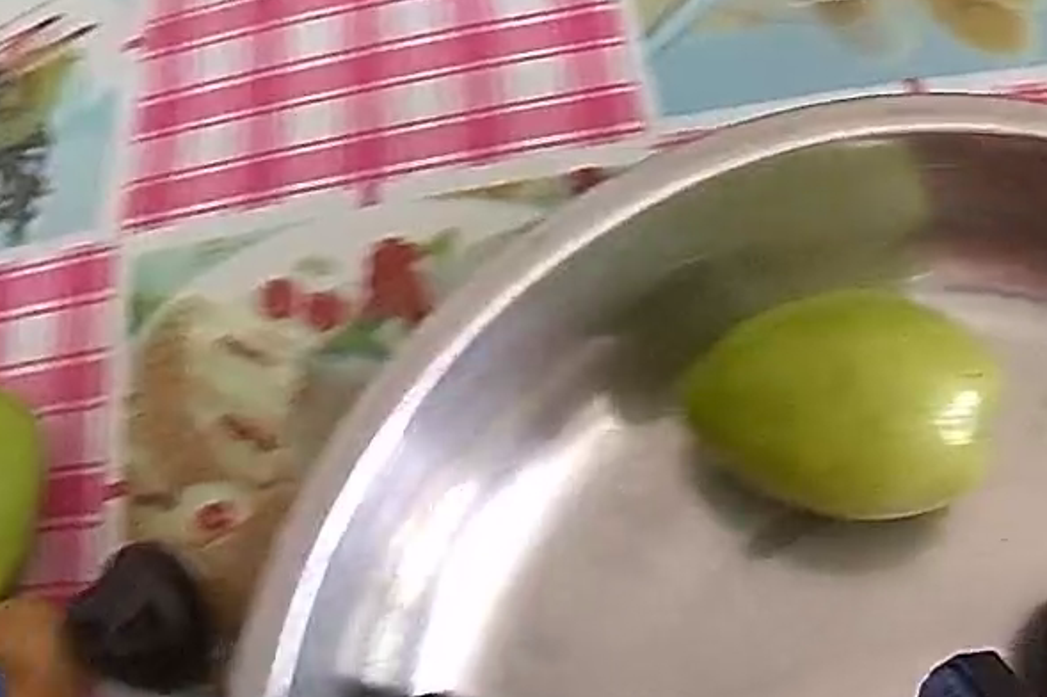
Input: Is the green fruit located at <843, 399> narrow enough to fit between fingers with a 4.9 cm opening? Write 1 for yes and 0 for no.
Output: 1
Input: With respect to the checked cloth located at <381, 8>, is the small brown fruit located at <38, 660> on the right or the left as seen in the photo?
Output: left
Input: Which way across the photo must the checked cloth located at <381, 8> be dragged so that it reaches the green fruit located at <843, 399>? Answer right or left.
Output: right
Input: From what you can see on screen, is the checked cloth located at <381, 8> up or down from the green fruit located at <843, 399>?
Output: up
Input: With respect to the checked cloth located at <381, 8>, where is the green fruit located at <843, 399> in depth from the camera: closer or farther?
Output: closer
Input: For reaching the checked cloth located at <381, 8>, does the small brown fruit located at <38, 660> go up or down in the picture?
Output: up
